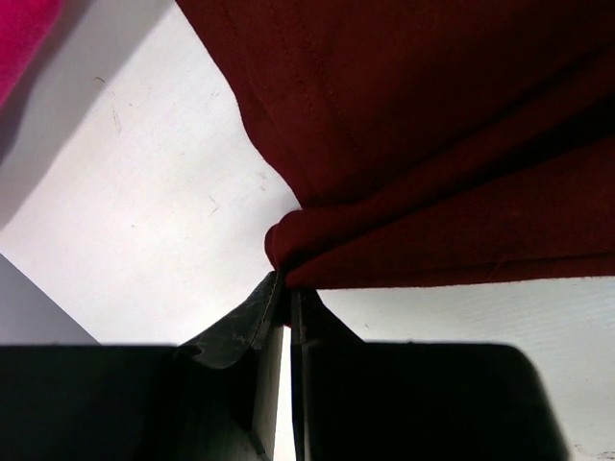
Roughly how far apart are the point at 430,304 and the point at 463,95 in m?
0.08

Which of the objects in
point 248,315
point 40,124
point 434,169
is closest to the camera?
point 248,315

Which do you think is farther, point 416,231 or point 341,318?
point 341,318

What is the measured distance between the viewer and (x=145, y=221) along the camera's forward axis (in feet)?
0.62

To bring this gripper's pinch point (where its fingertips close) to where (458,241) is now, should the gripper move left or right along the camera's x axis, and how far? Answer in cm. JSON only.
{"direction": "right", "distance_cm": 5.6}

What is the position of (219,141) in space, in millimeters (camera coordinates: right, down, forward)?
(-32, -37, 145)

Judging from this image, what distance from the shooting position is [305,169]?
139 millimetres

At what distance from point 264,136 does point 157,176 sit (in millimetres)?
61

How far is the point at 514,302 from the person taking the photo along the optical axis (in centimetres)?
13.8

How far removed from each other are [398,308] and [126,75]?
0.14m

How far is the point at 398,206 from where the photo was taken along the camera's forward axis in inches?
5.07

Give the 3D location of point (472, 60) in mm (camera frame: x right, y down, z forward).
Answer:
(47, -49, 104)

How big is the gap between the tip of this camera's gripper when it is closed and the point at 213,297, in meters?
0.07

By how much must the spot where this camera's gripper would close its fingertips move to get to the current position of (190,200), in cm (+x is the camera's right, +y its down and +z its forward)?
(-4.5, -3.3, 2.0)

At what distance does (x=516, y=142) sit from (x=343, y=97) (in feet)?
0.18

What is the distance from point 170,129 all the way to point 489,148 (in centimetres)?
11.7

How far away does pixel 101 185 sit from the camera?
18.5cm

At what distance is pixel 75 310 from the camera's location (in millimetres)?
278

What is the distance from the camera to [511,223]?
0.375 ft

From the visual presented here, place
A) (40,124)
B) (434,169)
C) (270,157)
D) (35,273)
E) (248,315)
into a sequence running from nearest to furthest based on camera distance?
1. (248,315)
2. (434,169)
3. (270,157)
4. (40,124)
5. (35,273)

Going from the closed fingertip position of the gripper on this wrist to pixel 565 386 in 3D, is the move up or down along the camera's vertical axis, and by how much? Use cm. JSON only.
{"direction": "down", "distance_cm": 4.5}

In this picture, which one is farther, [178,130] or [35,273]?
[35,273]

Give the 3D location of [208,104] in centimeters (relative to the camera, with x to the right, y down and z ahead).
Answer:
(-3.5, -4.9, 13.8)

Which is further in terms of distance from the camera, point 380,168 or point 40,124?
point 40,124

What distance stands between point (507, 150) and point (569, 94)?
2.0cm

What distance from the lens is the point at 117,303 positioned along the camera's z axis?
249 millimetres

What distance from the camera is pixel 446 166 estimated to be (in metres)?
0.12
